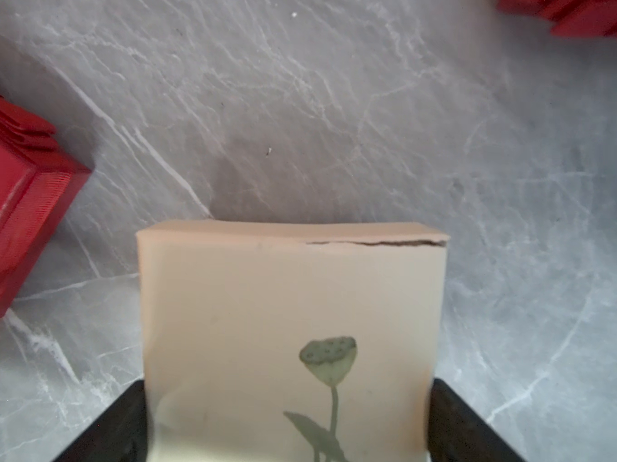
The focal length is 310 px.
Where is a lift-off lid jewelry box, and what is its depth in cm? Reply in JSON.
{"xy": [287, 316], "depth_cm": 8.6}
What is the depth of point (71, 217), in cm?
14.0
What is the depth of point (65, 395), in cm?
15.2
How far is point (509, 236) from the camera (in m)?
0.14
